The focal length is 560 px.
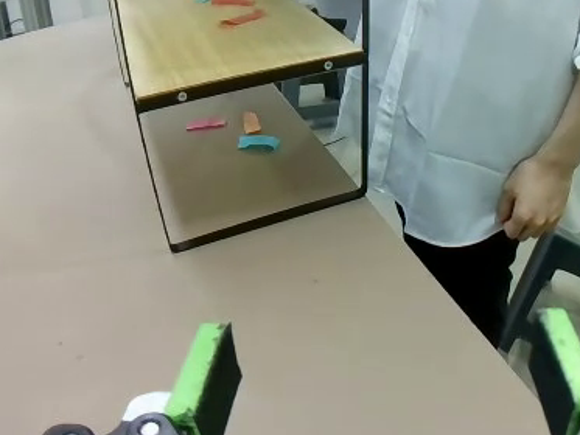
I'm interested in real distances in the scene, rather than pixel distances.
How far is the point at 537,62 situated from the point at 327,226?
290 mm

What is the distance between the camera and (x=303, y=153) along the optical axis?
0.653 metres

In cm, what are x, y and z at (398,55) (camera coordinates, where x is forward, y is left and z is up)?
(67.4, -13.5, 20.5)

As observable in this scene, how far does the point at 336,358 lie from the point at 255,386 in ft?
0.218

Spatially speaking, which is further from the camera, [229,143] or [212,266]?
[229,143]

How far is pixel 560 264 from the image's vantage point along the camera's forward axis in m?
1.201

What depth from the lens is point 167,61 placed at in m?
0.483

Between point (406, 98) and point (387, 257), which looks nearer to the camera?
point (387, 257)

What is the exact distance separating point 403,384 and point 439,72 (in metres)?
0.389

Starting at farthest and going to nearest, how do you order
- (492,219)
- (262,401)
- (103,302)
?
(492,219)
(103,302)
(262,401)

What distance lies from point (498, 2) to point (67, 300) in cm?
52.7

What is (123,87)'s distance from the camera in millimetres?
818

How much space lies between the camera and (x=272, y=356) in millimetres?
430

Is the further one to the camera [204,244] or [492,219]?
[492,219]

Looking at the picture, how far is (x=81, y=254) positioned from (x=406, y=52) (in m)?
0.451

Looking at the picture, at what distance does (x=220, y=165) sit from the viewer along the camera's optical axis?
64.2 centimetres

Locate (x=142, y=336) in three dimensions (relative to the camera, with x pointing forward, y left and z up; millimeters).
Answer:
(452, 124, -100)

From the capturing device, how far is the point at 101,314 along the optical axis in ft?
1.548

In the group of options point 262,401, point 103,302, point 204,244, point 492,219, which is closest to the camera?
point 262,401

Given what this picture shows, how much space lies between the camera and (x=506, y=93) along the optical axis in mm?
587

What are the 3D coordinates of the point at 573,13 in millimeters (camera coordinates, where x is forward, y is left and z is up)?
(508, -295, 214)

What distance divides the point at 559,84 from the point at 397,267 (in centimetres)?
28.4

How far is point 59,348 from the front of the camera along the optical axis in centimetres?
44.2
